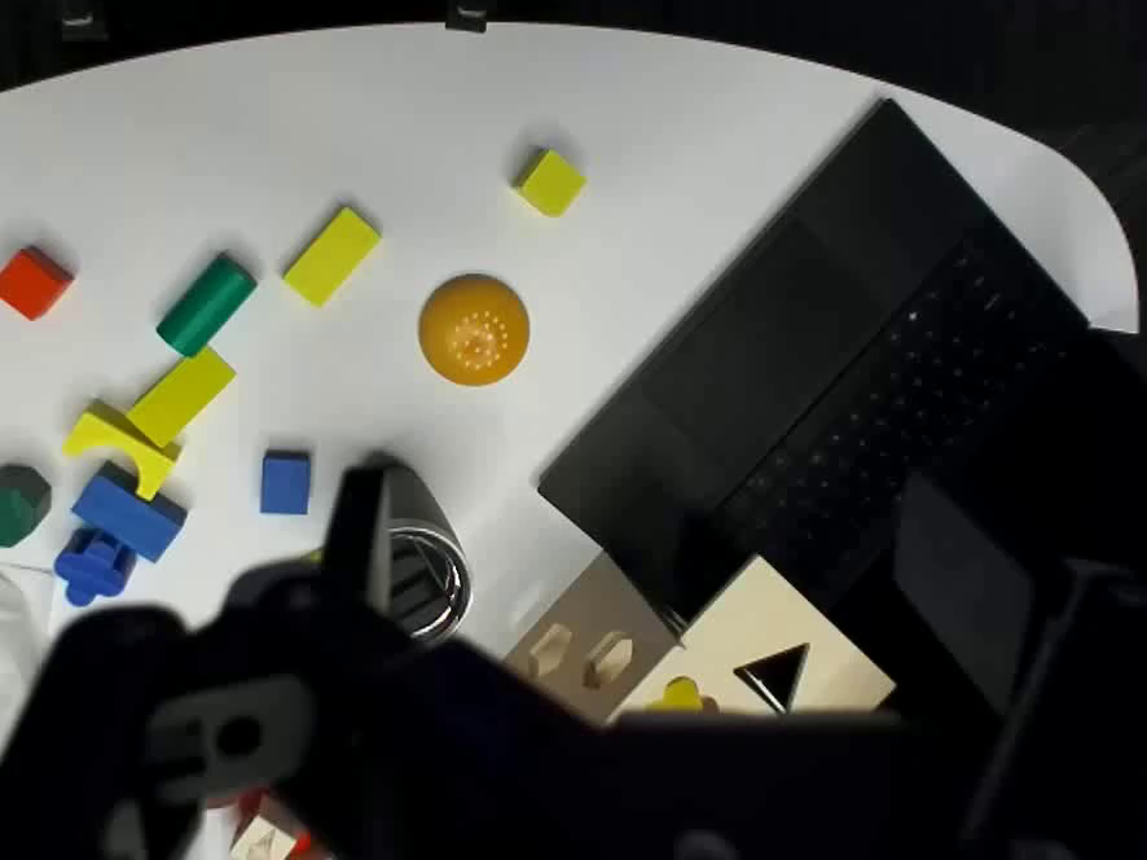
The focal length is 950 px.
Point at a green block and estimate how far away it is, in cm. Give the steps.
Location: (223, 288)
Edges: (172, 346), (240, 266)
Span in the image = sqrt((240 - 172)^2 + (346 - 266)^2) = 105 px
Actual span: about 6.3 cm
Depth = focal length * actual span / span in the image = 950 * 6.3 / 105 = 57.0 cm
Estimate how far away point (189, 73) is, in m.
0.56
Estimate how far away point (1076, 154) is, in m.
1.46
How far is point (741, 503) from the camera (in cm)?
67.1
